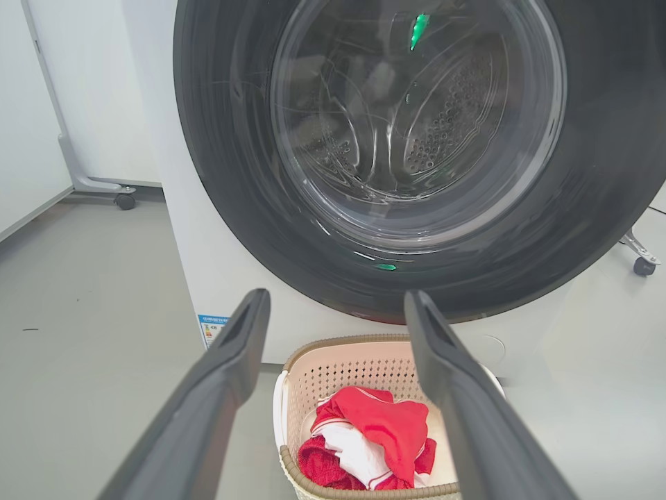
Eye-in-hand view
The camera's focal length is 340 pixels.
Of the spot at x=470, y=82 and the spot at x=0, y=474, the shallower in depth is the spot at x=470, y=82.
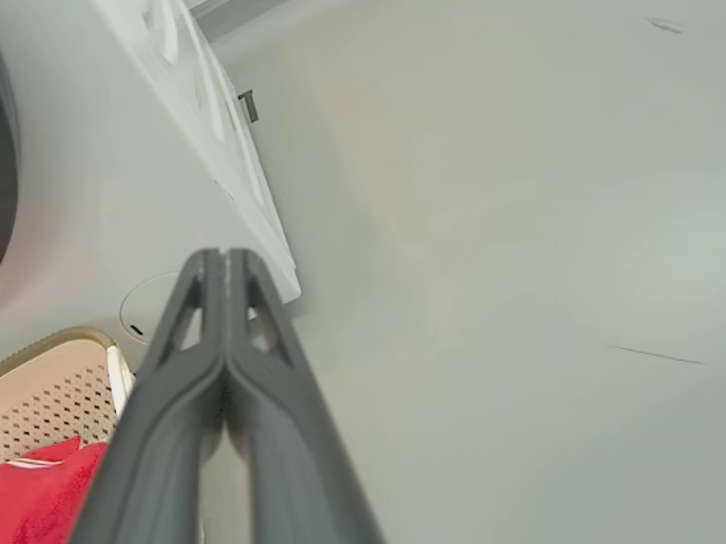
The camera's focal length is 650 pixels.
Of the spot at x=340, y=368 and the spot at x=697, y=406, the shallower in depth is the spot at x=697, y=406.
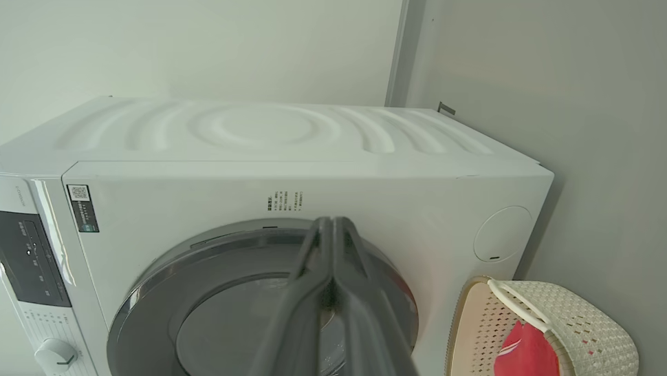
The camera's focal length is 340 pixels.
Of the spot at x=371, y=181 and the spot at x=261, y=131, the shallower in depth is the spot at x=371, y=181.
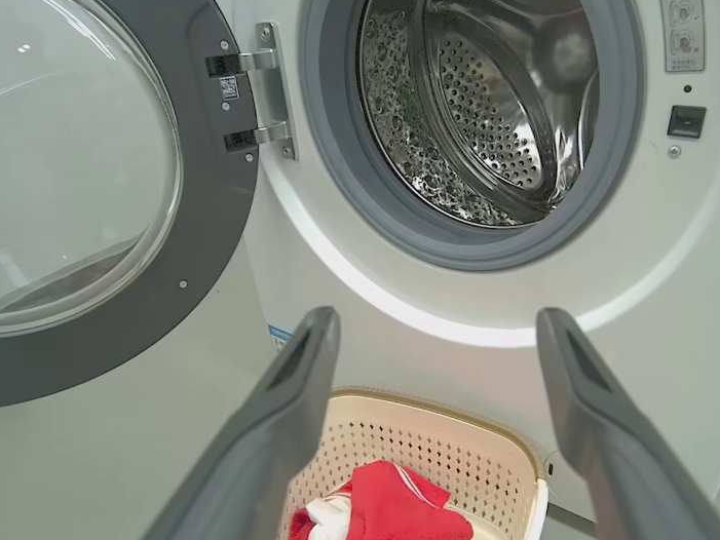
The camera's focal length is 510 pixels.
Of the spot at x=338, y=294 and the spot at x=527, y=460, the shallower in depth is the spot at x=527, y=460.
